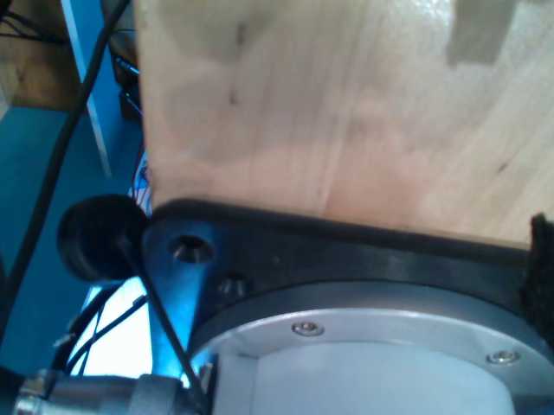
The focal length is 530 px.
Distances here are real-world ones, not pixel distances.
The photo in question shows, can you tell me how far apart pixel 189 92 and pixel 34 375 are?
10.2 cm

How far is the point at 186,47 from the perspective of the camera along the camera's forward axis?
3.97 inches

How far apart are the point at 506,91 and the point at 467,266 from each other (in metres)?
0.048

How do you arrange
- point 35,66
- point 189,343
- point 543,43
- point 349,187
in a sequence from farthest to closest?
point 35,66 > point 189,343 > point 349,187 > point 543,43

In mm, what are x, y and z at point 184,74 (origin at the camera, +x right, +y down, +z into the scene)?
(-18, -27, 105)

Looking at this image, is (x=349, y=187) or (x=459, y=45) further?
(x=349, y=187)

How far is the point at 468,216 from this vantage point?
0.126 meters

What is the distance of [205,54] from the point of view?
0.101 m

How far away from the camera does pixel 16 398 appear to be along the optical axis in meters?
0.152

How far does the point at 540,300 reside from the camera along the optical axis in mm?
125

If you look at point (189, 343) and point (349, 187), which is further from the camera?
point (189, 343)

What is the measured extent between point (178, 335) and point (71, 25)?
908 mm

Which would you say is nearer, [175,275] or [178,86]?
[178,86]

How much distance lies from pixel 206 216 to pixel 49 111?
47.89 inches

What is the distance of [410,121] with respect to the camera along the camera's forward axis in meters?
0.108

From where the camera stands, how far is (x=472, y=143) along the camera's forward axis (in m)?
0.111

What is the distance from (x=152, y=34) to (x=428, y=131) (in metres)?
0.058

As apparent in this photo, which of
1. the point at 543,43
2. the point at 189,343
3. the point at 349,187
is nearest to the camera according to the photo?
the point at 543,43

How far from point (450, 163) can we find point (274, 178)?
39mm

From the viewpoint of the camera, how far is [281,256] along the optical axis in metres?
0.136

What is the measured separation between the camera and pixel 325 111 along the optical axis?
0.108m

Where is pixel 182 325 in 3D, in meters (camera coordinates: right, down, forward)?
(-0.029, 0.036, 0.165)

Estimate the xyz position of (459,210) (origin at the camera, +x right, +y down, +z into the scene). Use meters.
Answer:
(0.043, 0.000, 0.125)
